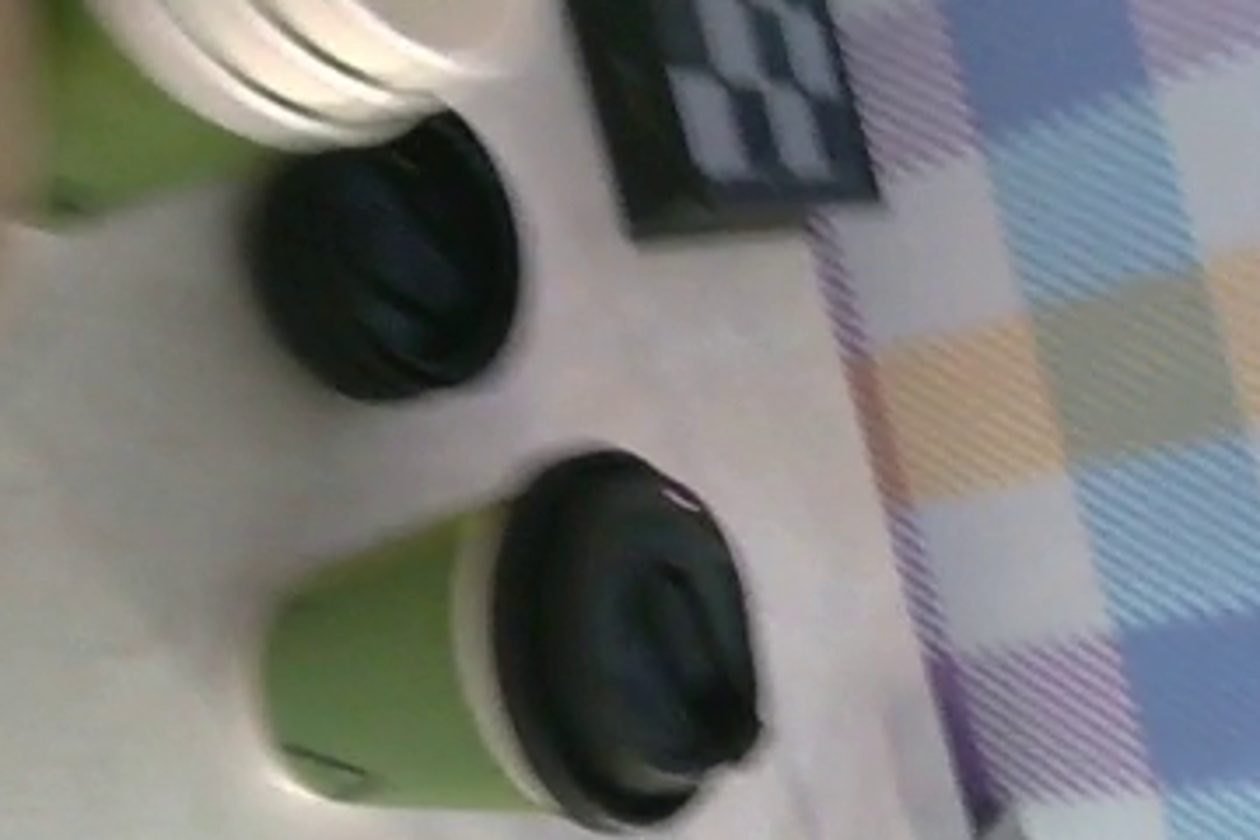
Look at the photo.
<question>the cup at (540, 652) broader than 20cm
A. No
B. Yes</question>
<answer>A</answer>
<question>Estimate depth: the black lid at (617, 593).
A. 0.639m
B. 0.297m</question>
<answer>B</answer>
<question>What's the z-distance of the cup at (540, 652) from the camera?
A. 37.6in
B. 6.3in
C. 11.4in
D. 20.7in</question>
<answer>C</answer>
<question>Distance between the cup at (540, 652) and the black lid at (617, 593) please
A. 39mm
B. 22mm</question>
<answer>B</answer>
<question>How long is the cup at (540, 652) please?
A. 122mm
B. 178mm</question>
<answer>A</answer>
